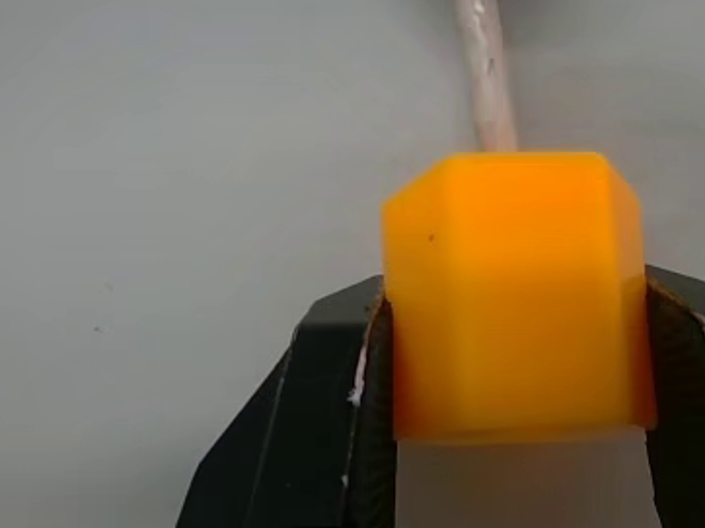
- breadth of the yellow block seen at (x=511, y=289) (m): 0.028
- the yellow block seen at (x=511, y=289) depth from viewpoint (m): 0.078
